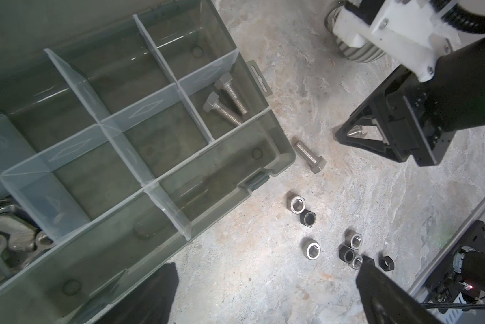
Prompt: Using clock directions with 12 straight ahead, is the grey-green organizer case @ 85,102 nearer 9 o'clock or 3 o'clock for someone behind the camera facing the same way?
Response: 9 o'clock.

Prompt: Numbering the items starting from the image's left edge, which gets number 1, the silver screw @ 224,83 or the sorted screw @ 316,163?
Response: The silver screw.

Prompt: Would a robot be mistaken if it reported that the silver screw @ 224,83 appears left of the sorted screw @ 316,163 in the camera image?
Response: No.

